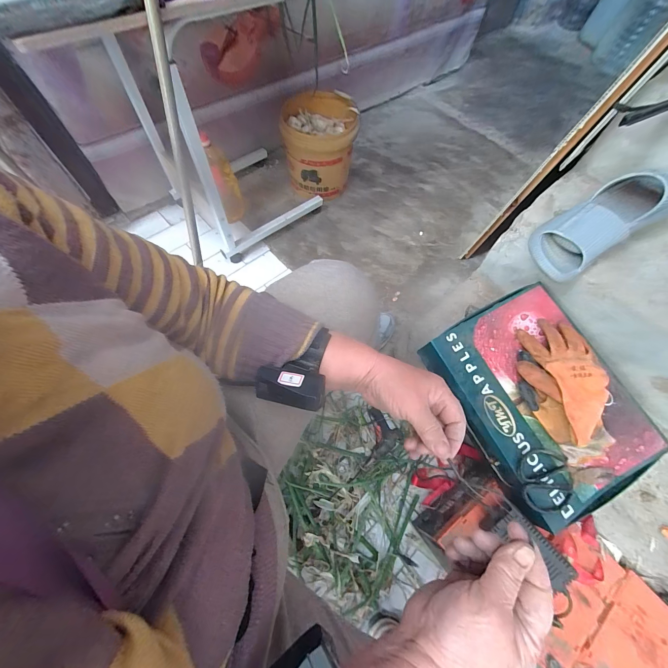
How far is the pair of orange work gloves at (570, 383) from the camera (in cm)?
52.1
